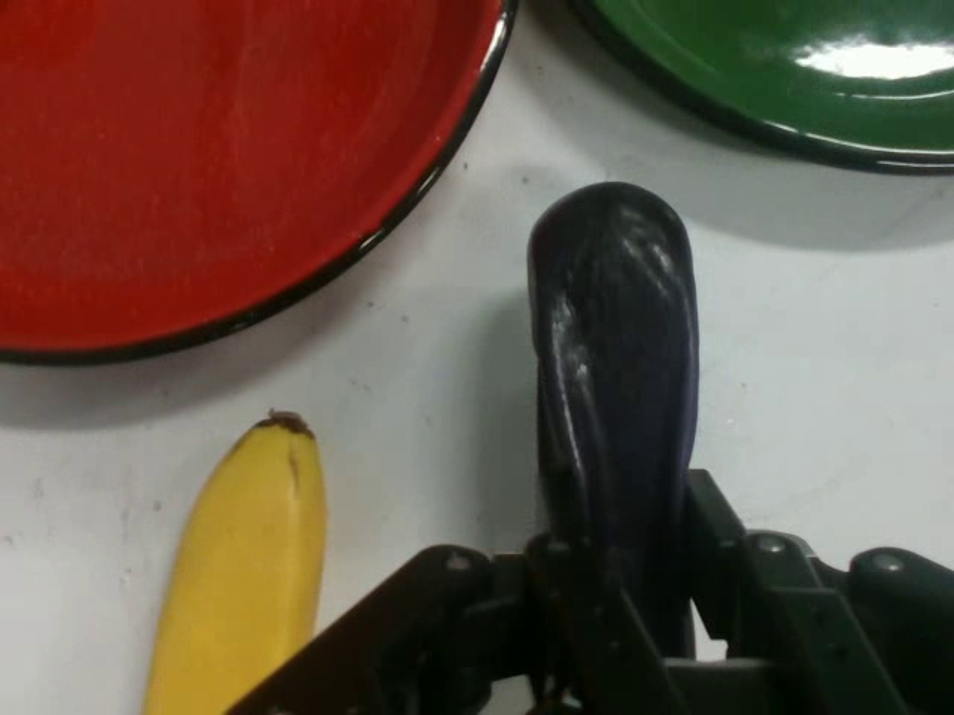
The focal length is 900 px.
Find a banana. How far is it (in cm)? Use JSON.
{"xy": [240, 607], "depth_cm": 18.6}
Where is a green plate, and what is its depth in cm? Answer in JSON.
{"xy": [839, 81], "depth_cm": 24.0}
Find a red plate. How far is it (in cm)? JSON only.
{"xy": [206, 155], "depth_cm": 24.8}
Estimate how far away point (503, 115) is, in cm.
24.8
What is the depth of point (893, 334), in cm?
23.3
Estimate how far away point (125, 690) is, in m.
0.23
